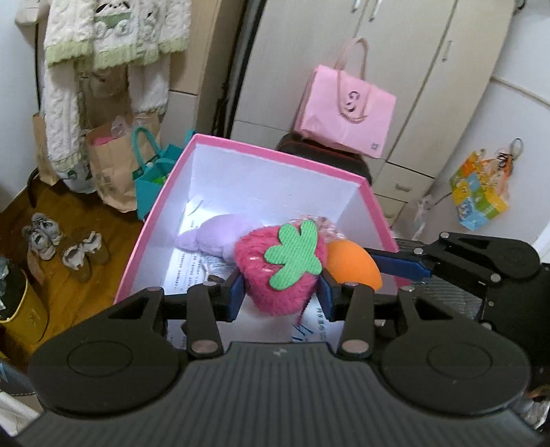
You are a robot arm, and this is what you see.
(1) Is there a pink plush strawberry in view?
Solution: Yes
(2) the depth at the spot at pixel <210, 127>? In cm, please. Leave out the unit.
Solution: 120.5
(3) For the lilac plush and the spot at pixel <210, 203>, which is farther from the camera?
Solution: spot at pixel <210, 203>
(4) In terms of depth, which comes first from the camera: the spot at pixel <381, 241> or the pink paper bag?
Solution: spot at pixel <381, 241>
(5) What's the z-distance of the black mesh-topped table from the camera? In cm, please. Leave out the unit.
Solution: Can't see any black mesh-topped table
